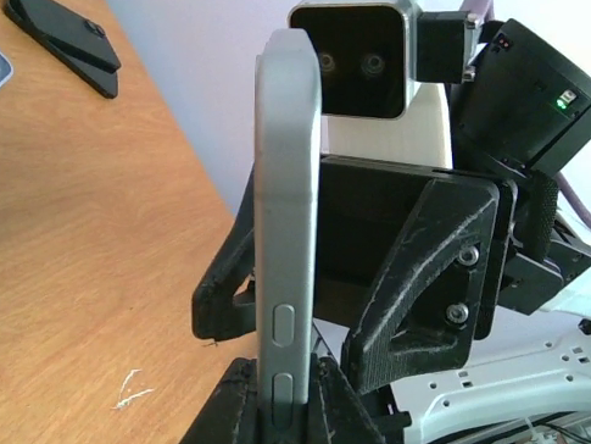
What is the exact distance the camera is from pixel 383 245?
0.610 ft

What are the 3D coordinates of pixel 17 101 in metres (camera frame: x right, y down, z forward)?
(-0.254, -0.110, 0.424)

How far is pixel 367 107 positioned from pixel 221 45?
23.77 inches

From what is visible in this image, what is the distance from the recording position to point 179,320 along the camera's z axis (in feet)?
1.581

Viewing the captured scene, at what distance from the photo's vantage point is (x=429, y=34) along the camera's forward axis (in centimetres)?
15.8

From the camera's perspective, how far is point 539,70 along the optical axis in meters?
0.213

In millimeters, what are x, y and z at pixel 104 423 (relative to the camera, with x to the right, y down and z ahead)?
(-138, 146, 340)

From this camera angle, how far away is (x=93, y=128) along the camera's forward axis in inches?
20.09

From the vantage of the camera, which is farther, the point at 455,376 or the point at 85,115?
the point at 85,115

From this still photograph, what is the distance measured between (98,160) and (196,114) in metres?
0.276

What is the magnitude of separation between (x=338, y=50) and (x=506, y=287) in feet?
0.575

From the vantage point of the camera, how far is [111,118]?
0.554 meters

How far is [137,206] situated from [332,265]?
369mm

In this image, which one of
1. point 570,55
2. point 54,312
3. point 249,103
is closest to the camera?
point 54,312

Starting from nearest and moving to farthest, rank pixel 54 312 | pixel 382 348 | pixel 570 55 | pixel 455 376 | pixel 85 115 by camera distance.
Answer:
pixel 382 348, pixel 54 312, pixel 455 376, pixel 85 115, pixel 570 55

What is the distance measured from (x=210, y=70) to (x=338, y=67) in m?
0.602

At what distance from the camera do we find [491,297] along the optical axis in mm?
184

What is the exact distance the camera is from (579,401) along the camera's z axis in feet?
1.377

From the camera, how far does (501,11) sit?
0.614 m

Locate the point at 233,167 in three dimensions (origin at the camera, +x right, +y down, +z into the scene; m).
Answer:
(-0.097, -0.085, 0.743)

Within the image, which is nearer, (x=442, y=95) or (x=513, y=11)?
(x=442, y=95)

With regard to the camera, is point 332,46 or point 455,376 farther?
point 455,376

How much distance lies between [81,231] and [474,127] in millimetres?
337
